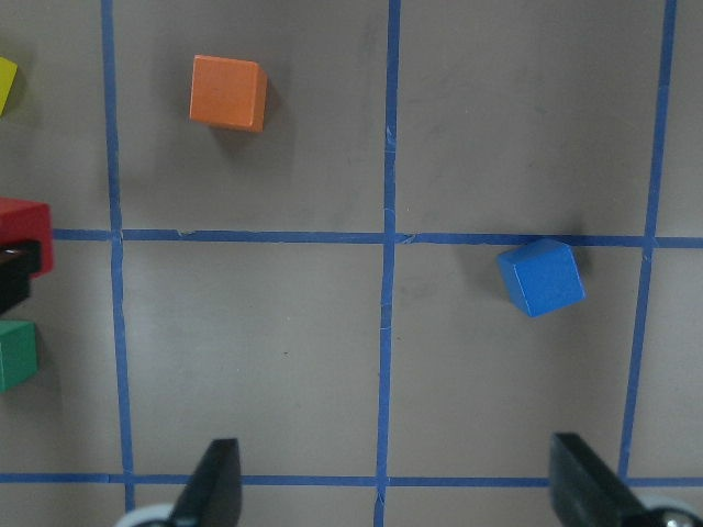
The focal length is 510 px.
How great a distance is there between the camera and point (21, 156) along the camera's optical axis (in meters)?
0.444

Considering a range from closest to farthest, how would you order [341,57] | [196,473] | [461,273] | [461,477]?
[196,473]
[341,57]
[461,273]
[461,477]

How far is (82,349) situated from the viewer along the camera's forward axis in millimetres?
471

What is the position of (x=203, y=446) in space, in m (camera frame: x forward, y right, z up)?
(0.487, -0.143, -0.174)

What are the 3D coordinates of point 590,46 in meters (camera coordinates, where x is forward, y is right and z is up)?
(0.434, 0.202, 0.185)

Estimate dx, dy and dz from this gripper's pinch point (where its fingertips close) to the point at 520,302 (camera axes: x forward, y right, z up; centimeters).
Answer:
(27.2, 12.9, 2.5)

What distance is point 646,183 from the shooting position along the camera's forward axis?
1.483 ft

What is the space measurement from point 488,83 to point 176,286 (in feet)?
1.074

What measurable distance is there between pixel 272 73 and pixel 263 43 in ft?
0.083

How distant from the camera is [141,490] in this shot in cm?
49.3

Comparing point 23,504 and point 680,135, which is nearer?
point 680,135

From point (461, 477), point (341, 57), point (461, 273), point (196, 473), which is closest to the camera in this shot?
point (196, 473)

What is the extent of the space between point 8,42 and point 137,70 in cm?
11.2

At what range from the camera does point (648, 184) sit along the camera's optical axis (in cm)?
45.2

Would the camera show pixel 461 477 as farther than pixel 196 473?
Yes

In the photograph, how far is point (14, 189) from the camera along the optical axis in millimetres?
448

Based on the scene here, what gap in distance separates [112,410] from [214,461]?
0.408 m

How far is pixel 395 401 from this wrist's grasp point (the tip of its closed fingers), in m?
0.331

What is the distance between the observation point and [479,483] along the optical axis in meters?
0.495

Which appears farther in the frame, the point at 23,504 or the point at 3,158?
the point at 23,504

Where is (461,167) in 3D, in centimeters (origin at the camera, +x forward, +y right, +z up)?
(44.9, 9.5, 8.4)

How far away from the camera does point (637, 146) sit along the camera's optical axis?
44.7cm

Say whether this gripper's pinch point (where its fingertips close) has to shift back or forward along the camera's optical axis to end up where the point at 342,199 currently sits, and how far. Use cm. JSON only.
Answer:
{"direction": "forward", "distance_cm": 29.2}

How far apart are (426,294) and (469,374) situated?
0.087 meters

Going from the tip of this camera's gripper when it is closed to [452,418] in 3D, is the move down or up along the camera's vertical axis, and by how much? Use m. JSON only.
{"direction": "down", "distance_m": 0.090}

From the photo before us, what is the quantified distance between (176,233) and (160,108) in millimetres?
108

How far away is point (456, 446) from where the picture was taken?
48.9 centimetres
